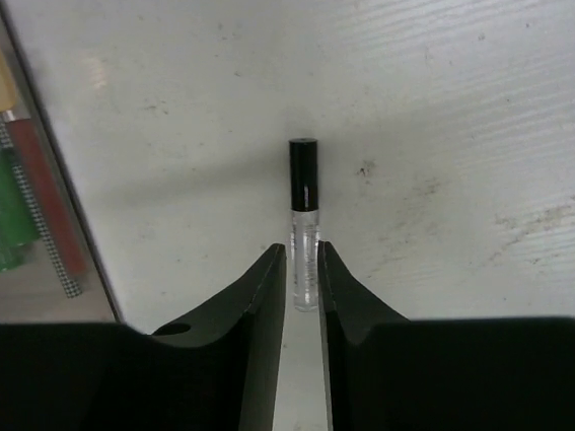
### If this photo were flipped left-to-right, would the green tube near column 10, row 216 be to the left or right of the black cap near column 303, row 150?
Right

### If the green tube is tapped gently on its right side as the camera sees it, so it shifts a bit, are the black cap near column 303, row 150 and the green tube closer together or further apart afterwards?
Further apart

